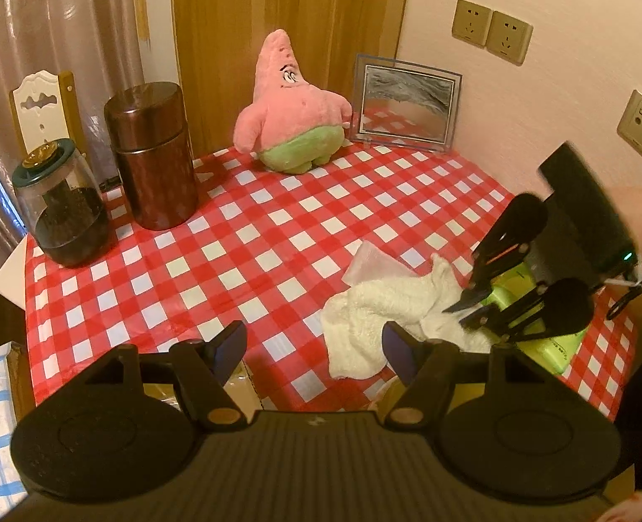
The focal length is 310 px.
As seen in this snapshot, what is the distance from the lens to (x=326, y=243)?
1.389 ft

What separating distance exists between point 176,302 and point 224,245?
0.339ft

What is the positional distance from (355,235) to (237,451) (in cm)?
39.9

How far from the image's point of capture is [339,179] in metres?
0.51

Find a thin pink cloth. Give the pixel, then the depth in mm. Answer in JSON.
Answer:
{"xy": [366, 262], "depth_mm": 342}

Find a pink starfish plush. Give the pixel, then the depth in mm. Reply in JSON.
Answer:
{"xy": [291, 116], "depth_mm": 430}

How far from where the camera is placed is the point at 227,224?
432mm

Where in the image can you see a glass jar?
(65, 208)

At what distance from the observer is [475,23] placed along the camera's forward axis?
419mm

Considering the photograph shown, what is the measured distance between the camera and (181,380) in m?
0.07

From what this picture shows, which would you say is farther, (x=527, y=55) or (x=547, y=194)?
(x=547, y=194)

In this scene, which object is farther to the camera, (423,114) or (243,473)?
(423,114)

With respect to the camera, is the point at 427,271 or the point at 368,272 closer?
the point at 368,272

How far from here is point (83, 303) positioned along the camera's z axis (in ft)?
1.04

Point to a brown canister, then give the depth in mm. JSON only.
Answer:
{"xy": [152, 153], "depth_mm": 334}

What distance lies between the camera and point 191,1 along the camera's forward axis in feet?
1.03

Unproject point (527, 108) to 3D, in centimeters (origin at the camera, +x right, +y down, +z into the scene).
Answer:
(38.8, -28.1, 43.8)

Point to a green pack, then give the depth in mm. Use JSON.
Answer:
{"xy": [558, 346], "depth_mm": 247}

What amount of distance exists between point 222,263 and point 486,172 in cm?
55.3

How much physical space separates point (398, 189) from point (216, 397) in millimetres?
494

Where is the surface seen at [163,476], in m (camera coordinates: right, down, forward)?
(-0.027, 0.037, 0.039)

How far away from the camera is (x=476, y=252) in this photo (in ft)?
0.89

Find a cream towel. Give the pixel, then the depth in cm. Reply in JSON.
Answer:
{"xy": [378, 304], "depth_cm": 30.4}
